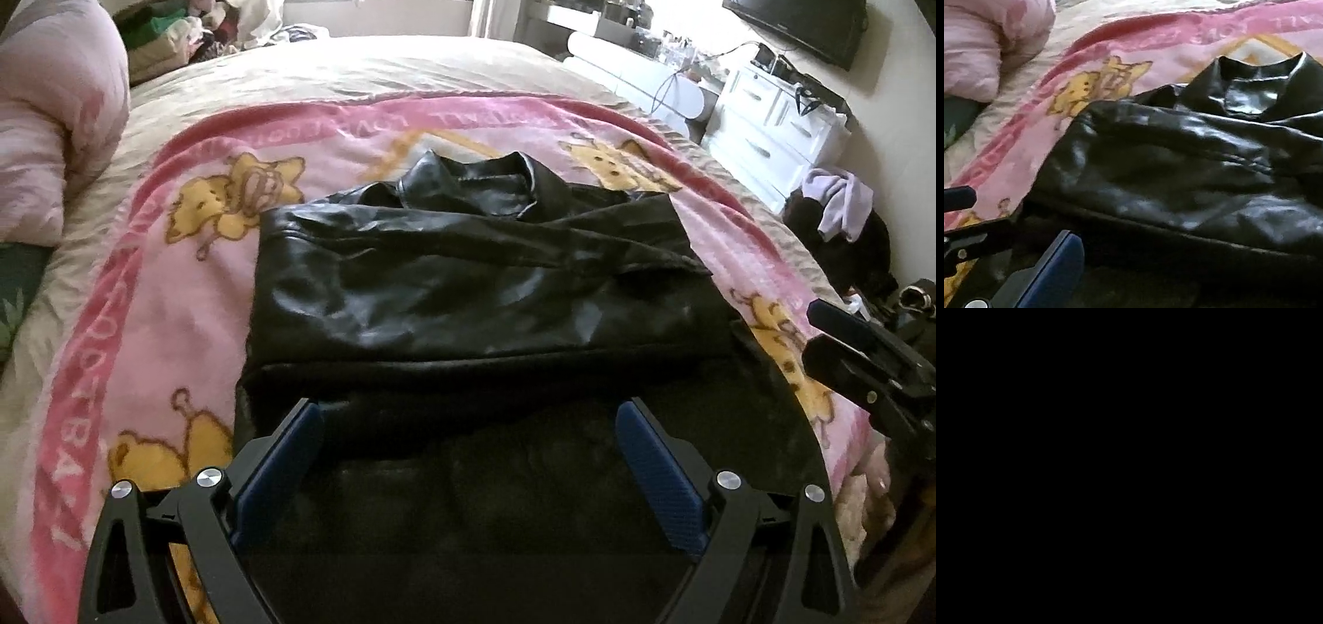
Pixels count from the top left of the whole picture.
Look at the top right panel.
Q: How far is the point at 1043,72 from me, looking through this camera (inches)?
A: Approximately 33.8 in.
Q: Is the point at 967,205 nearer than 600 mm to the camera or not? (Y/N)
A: Y
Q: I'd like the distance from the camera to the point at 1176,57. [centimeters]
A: Roughly 59.0 cm from the viewpoint.
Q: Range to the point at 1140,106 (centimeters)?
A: The depth is 41.2 cm.
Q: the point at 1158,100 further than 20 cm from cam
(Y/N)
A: Y
